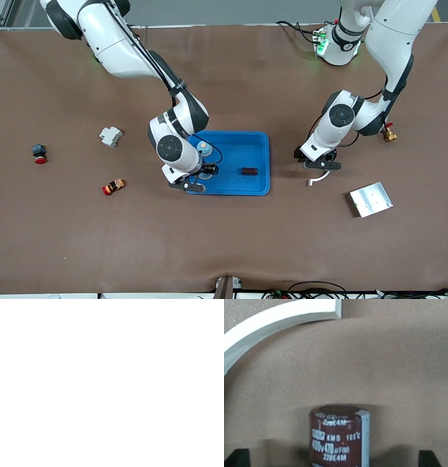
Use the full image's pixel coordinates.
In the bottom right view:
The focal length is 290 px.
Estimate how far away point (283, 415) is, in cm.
15.9
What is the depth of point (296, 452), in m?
0.161
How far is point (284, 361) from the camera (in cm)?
15.7
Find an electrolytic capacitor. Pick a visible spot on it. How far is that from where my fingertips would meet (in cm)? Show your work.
Where the fingertips would meet: pixel (333, 466), depth ~ 16.4 cm
Electrolytic capacitor: pixel (339, 458), depth ~ 13.1 cm
Forward = object depth - fingertip depth = 13.1 - 16.4 = -3.3 cm
Right of the fingertips ~ 0.4 cm
Down from the fingertips ~ -1.6 cm
Total distance = sqrt(forward**2 + right**2 + down**2) = sqrt((-3.3)**2 + 0.4**2 + (-1.6)**2) = 3.7 cm
